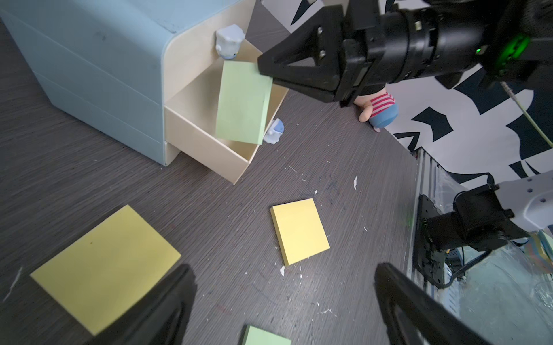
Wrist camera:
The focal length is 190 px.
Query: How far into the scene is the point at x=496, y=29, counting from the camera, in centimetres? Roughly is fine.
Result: The camera is 16cm from the point at x=496, y=29.
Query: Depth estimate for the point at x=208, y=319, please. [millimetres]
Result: 199mm.
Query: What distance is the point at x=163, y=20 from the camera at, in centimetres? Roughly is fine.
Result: Maybe 13cm.
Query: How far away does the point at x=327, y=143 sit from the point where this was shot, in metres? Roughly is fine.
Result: Roughly 0.43m.
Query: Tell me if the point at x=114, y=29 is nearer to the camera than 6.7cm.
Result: No
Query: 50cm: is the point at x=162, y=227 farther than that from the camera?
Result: No
